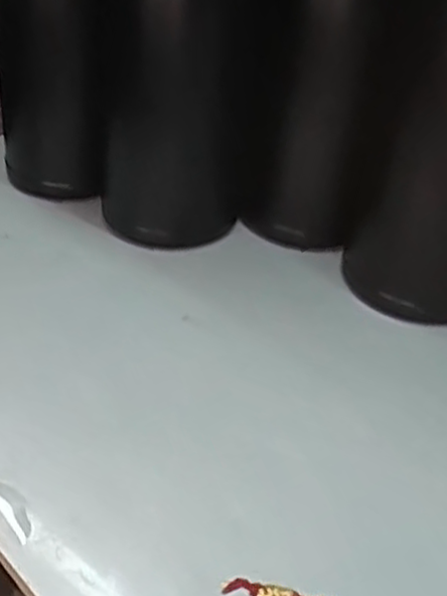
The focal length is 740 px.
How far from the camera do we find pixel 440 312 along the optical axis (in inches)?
15.13

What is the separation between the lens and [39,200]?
432mm

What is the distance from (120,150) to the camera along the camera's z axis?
1.436 ft

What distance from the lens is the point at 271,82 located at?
40.1cm

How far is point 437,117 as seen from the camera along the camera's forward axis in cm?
34.8

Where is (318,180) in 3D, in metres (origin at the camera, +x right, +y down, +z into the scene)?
(0.053, -0.066, 0.416)

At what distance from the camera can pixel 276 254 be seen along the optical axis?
1.318 ft

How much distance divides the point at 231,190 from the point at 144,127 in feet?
0.207

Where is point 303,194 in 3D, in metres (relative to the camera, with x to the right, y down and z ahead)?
(0.045, -0.059, 0.422)

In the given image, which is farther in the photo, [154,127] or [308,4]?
[154,127]

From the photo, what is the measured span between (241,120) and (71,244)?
0.386ft

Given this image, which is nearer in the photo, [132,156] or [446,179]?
[446,179]

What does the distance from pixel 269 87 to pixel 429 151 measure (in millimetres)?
97

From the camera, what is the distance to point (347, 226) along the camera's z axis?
1.337 ft

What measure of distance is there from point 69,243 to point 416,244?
7.28 inches

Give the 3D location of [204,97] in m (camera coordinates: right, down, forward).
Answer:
(-0.011, -0.112, 0.411)

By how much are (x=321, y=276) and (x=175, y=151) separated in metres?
0.112

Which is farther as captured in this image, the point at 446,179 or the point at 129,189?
the point at 129,189

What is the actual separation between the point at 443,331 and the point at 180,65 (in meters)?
0.196

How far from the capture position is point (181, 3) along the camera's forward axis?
14.38 inches

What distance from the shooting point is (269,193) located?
431 millimetres
